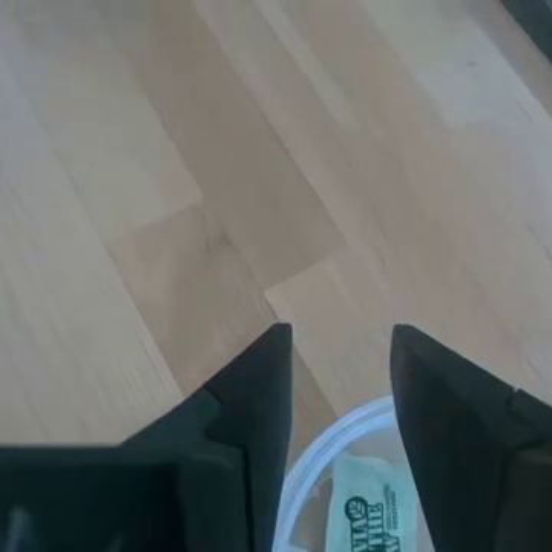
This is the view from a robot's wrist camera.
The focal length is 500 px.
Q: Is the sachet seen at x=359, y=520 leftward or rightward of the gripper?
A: Right.
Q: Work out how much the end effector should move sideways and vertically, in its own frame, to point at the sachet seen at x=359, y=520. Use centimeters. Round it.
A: 1 centimeter to the right and 9 centimeters down.
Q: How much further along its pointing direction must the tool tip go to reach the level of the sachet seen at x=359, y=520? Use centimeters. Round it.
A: 4 centimeters.
